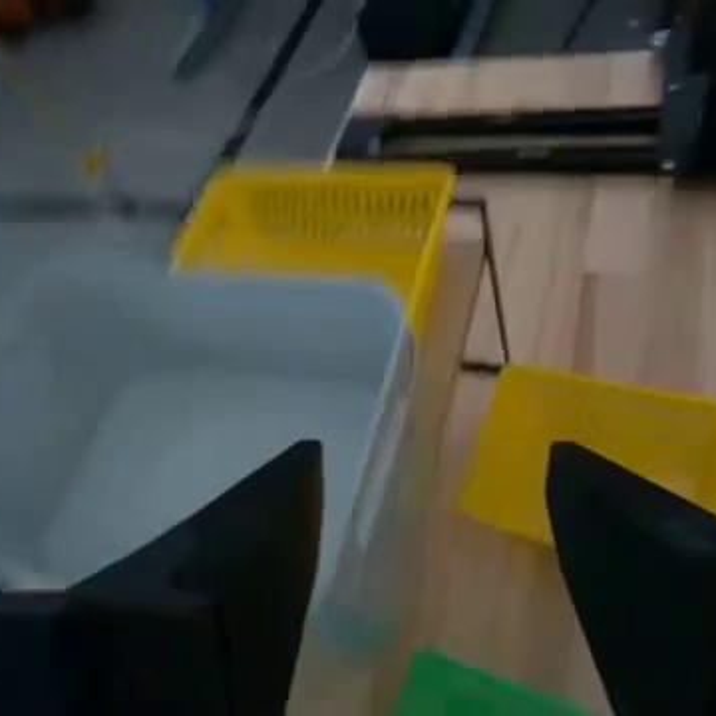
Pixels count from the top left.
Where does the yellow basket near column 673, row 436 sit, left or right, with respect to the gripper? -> Right
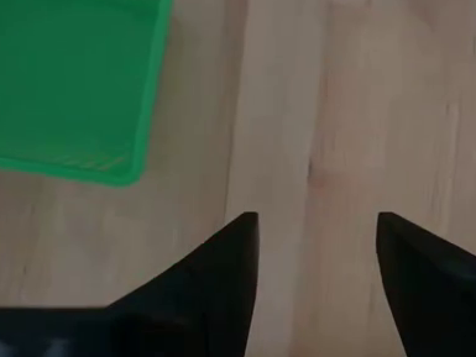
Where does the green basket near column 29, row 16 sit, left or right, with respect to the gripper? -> Left
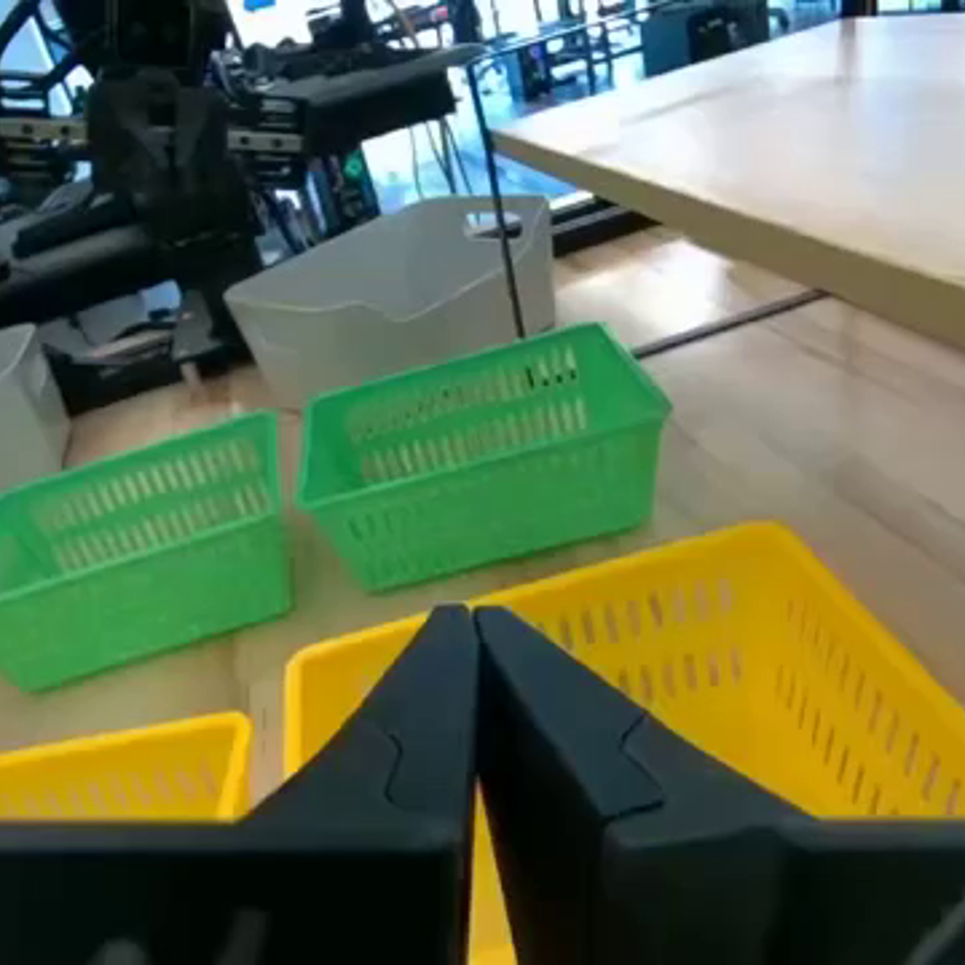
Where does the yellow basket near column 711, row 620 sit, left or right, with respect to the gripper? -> Right
